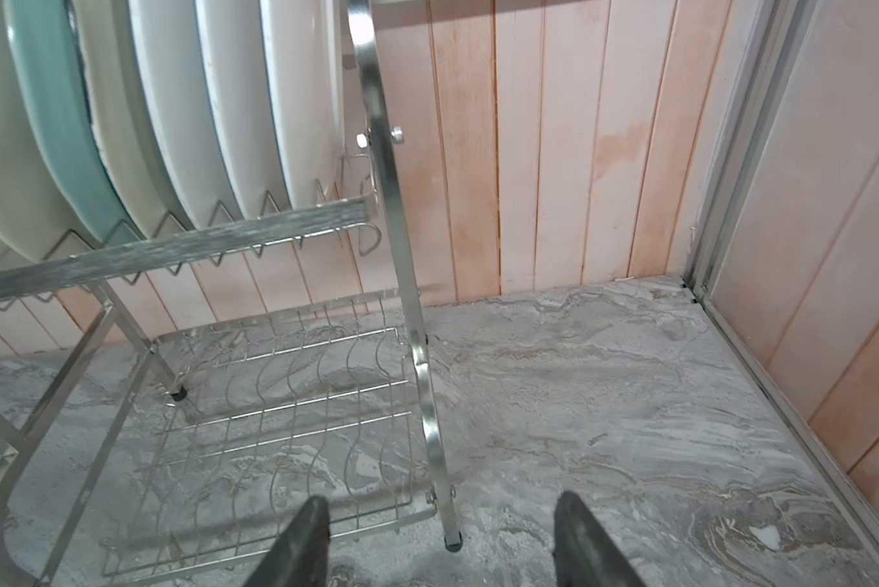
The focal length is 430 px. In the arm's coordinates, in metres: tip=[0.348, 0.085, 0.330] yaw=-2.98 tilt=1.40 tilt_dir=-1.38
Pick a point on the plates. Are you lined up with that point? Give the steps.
Plates: pixel (153, 59)
Where the gripper would land if lowered straight down: below the image
Gap right in the image ~ -0.098 m
Gap up in the image ~ 0.133 m
Image right, in the arm's axes = (cos(yaw), sin(yaw)) = (cos(-2.98), sin(-2.98)) = (-0.987, -0.161)
Image up, in the arm's axes = (-sin(yaw), cos(yaw)) = (0.161, -0.987)
Move = gap right * image right + gap up * image up = -0.098 * (-0.987, -0.161) + 0.133 * (0.161, -0.987) = (0.118, -0.115) m
New position = tip + move = (0.348, 0.085) + (0.118, -0.115) = (0.466, -0.030) m
Distance to move = sqrt(0.118**2 + (-0.115)**2) = 0.165 m
Lined up (within 0.02 m)? 0.165 >= 0.02, so no
